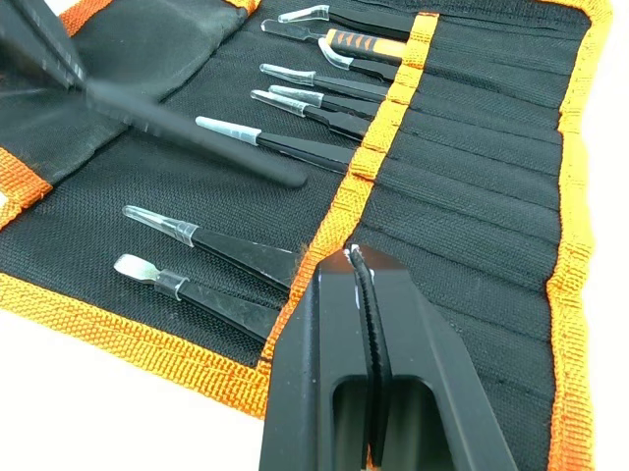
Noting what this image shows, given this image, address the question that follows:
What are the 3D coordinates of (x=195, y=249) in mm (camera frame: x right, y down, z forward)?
(-37, 6, 122)

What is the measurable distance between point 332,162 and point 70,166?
0.096 m

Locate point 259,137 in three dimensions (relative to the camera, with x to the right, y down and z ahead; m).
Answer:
(-0.021, -0.036, 0.150)

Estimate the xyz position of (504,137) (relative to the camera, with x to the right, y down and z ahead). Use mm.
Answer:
(76, -37, 151)

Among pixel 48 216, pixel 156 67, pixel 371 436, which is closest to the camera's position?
pixel 371 436

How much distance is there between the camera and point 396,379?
57 mm

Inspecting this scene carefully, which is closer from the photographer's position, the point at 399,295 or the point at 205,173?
the point at 399,295

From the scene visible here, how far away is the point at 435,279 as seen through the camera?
0.116 m

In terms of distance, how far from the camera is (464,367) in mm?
60

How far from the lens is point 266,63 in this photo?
0.186 metres

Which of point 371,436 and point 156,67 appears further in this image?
point 156,67

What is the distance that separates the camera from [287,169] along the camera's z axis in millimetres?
141

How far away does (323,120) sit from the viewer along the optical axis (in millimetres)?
156

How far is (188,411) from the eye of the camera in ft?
0.319

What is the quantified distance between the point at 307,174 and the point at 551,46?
142 mm

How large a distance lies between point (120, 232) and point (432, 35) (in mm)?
171

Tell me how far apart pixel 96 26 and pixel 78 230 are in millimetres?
117

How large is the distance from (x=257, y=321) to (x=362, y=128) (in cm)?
8.8

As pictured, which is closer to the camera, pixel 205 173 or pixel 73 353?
pixel 73 353

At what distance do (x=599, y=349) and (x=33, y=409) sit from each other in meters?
0.149

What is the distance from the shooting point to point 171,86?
0.558ft

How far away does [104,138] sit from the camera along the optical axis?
0.148m

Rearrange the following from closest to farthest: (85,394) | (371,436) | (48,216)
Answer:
1. (371,436)
2. (85,394)
3. (48,216)
